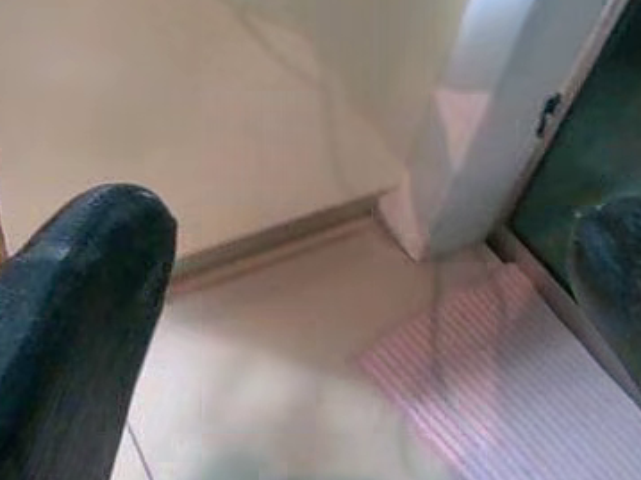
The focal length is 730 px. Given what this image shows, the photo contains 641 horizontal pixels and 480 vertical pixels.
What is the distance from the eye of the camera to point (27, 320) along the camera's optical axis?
0.066m

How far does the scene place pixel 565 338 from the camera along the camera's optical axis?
41.45 inches

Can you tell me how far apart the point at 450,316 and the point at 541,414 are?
0.568 ft

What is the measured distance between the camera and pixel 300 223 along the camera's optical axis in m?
1.026

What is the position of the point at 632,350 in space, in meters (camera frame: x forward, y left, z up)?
(0.096, -0.041, -0.014)

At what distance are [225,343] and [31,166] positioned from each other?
1.181 ft

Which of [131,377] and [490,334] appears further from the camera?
[490,334]

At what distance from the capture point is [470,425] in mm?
940

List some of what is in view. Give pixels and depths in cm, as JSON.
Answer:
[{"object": "pink floor mat", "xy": [550, 461], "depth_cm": 93.2}]

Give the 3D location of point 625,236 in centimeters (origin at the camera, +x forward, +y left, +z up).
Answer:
(9.1, -3.8, 0.1)

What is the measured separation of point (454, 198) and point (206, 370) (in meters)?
0.404

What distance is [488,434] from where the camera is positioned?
938 millimetres

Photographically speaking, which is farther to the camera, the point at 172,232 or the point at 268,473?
the point at 268,473

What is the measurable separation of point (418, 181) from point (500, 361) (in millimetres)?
271

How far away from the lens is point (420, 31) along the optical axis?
0.825 meters

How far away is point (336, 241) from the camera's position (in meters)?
1.077

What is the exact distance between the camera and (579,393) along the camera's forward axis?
1.002m

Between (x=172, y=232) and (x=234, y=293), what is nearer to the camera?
(x=172, y=232)
